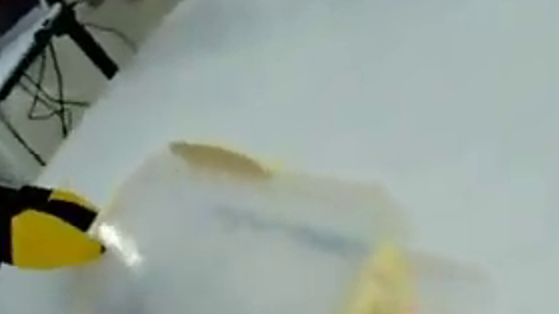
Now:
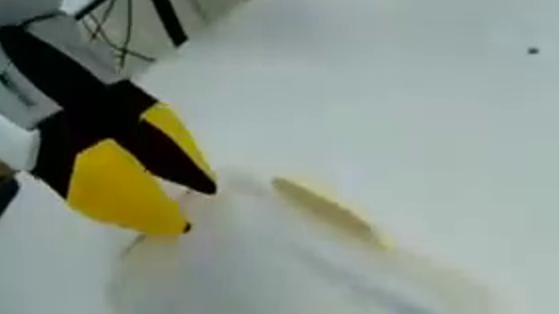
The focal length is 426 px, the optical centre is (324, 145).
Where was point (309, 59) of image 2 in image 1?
[225, 50]
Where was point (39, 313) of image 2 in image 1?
out of view
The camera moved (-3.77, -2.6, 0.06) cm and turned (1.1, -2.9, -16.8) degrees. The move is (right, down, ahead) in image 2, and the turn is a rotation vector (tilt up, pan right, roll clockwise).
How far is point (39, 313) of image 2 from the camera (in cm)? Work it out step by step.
Same point in image 1: out of view, so can't triangulate
Estimated depth ≈ 28.3 cm
